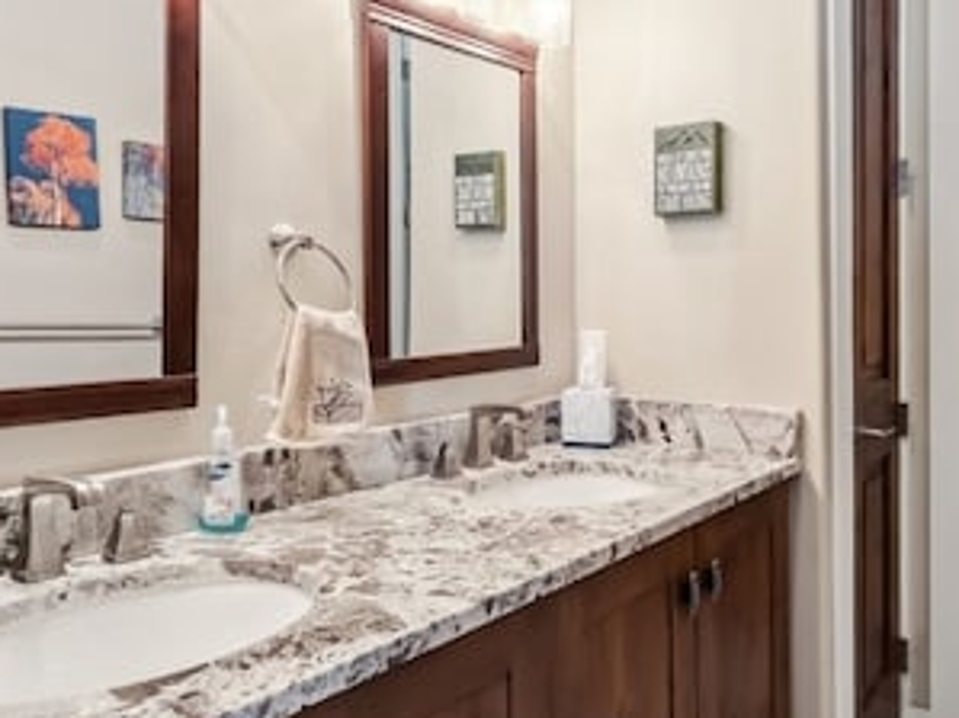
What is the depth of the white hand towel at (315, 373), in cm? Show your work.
Edges: (304, 303), (304, 443)
Actual size ≈ 23.6 cm
Apparent size = 443 − 303 = 140 px
Focal length ≈ 920 px
Depth = focal length × actual size ÷ apparent size = 920 × 23.6 ÷ 140 = 155.1 cm
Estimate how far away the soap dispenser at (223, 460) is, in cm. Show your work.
Edges: (223, 403), (223, 533)
Actual size ≈ 19.5 cm
Apparent size = 533 − 403 = 130 px
Depth = focal length × actual size ÷ apparent size = 920 × 19.5 ÷ 130 = 138.0 cm
